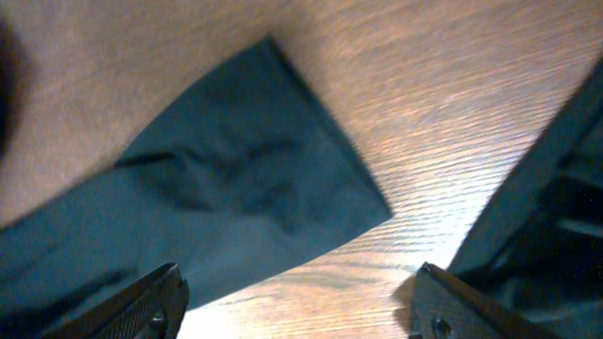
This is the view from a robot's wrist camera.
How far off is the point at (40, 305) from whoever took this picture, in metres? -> 0.244 metres
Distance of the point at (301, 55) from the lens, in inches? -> 6.9 inches
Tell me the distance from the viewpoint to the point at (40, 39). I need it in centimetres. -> 20.6 centimetres
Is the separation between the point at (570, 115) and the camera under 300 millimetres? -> yes
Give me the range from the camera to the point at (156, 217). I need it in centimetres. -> 20.9 centimetres
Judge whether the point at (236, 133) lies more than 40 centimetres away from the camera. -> no
